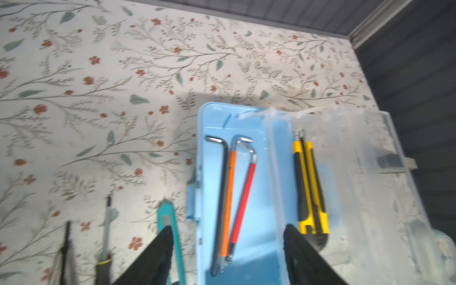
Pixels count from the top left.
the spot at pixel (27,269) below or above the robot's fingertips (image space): Below.
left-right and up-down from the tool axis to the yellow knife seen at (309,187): Right 11.8 centimeters, then down 6.8 centimeters.
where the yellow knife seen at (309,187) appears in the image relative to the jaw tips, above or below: Above.
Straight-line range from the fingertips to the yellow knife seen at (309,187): 17.8 centimeters.
